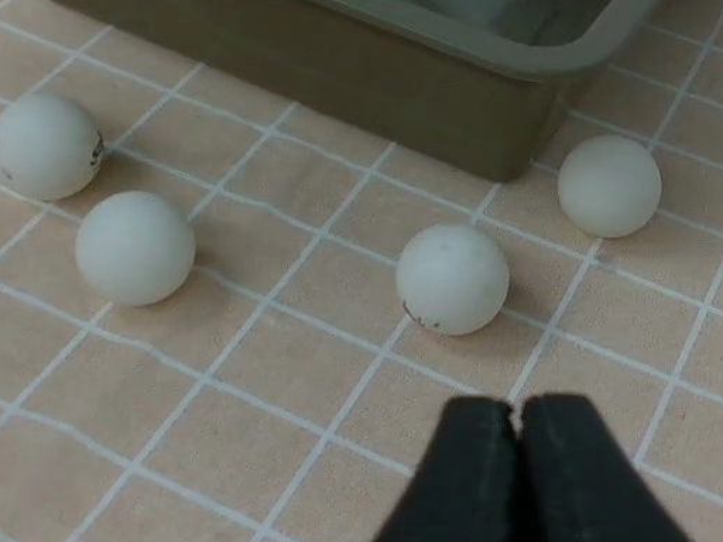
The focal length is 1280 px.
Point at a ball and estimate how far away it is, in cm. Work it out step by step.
Location: (452, 260)
Endpoints: (397, 280), (509, 280)
Apparent size = 509 − 397 = 112 px
Physical size ≈ 3.9 cm
Depth = focal length × physical size / apparent size = 1280 × 3.9 / 112 = 44.6 cm
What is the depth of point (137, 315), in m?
0.453
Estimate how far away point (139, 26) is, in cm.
55.5
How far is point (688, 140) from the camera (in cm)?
55.2
